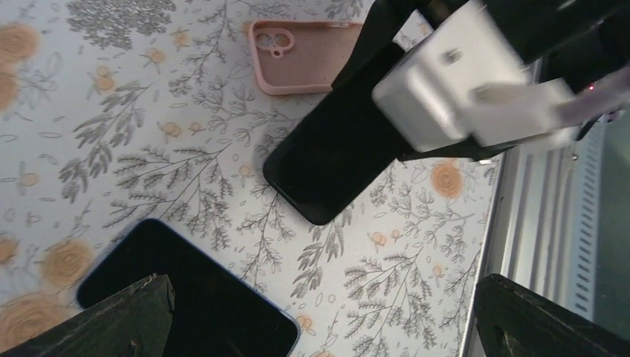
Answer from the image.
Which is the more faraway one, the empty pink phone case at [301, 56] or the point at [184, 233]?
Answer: The empty pink phone case at [301, 56].
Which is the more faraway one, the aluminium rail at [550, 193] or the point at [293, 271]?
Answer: The aluminium rail at [550, 193].
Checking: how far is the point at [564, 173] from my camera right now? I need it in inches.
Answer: Around 15.7 inches.
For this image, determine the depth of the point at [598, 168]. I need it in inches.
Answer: Around 16.7 inches.
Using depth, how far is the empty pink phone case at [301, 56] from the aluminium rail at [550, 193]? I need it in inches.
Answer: Around 13.1 inches.
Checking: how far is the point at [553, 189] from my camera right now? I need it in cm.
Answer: Around 38.5 centimetres.
